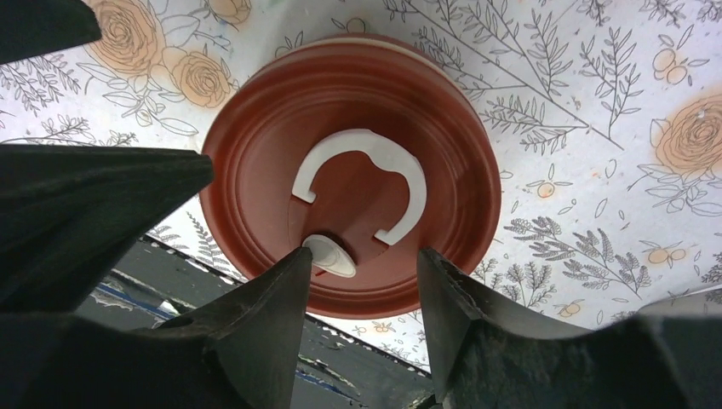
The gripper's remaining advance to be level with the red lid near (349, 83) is 1in.
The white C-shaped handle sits 2in from the gripper's fingertips.
